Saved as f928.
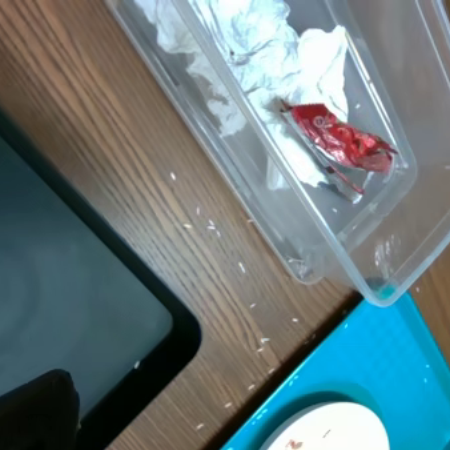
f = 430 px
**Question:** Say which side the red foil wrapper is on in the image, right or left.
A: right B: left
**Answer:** A

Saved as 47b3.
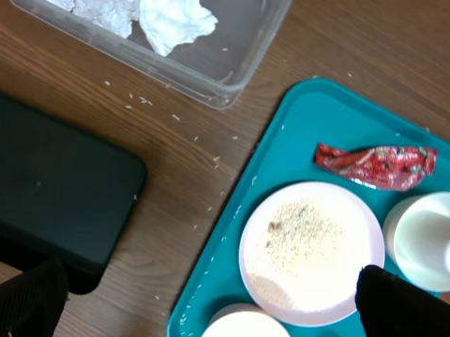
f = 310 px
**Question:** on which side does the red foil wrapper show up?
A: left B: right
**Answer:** B

